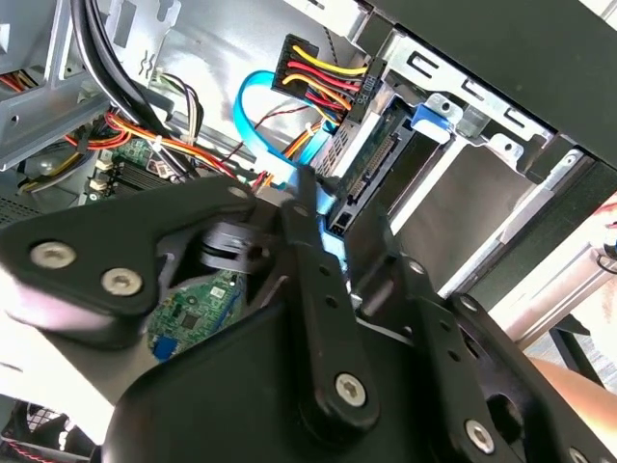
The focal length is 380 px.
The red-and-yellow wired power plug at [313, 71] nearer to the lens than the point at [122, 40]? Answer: yes
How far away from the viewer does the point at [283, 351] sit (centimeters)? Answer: 7.5 cm
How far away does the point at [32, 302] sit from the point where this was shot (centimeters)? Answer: 6.0 cm
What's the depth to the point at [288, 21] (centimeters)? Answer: 28.0 cm
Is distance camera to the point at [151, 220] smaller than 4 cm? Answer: no
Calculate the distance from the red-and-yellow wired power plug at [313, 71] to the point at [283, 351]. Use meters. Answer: 0.113 m
